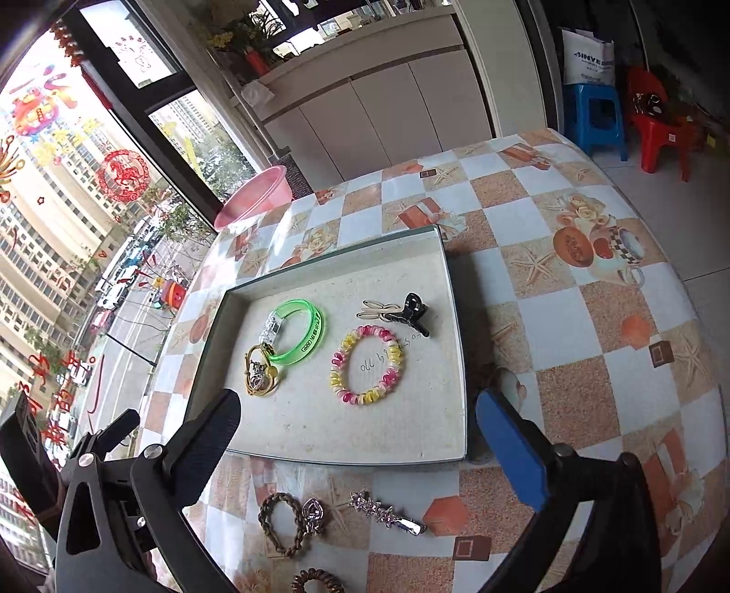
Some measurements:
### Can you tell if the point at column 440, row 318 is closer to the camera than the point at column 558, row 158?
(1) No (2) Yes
2

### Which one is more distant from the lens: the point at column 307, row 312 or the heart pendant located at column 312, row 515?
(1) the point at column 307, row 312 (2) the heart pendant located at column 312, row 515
1

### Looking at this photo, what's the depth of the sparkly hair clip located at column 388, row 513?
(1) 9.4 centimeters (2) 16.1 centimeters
2

